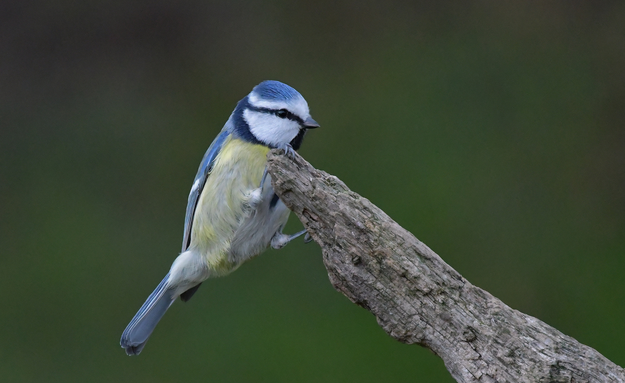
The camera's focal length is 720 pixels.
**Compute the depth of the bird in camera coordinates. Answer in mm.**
270mm

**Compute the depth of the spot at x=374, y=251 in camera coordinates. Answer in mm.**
228mm

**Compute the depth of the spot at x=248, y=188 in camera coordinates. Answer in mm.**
268mm

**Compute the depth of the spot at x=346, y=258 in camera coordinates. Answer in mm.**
230mm

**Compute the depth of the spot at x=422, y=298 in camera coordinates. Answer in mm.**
225mm

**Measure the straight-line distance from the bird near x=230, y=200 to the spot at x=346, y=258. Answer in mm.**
60mm

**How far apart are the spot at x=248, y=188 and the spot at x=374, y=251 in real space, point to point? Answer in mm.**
63mm

